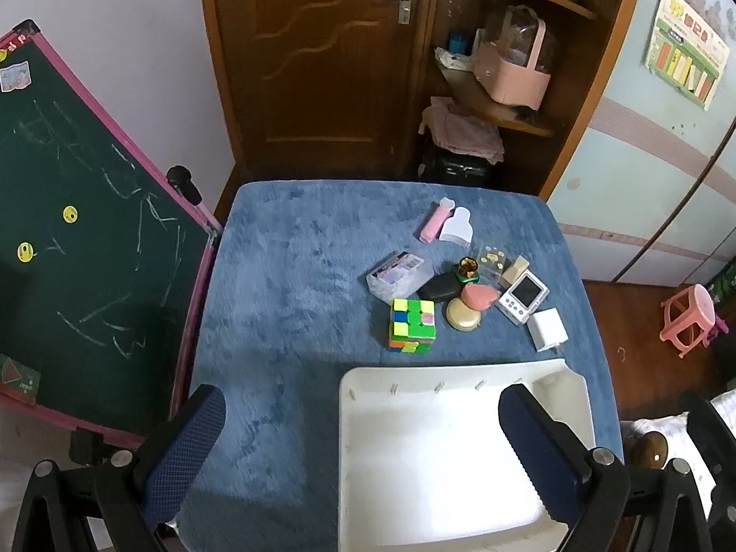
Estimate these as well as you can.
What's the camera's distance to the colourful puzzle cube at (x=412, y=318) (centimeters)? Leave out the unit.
40.5
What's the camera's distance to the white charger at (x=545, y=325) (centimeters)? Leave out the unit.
43.0
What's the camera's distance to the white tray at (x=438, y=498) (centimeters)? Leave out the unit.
33.4
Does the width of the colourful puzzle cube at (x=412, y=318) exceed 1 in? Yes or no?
yes
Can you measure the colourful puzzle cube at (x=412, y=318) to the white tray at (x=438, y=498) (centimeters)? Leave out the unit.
23.1
